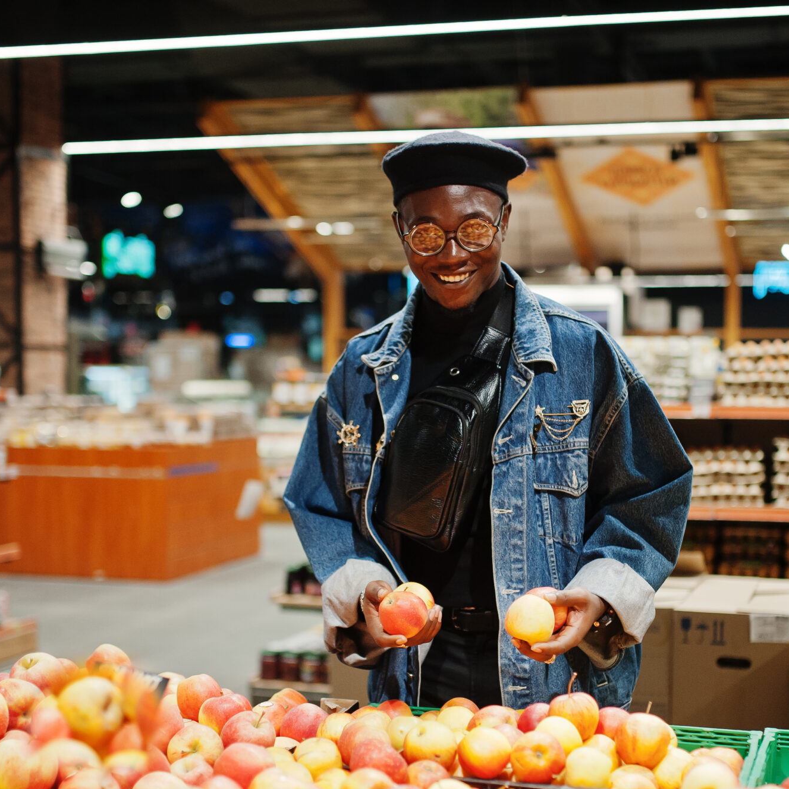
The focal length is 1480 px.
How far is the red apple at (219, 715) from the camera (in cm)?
207.0
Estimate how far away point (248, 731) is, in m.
1.966
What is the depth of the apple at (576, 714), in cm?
213.0
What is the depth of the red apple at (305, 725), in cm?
215.0
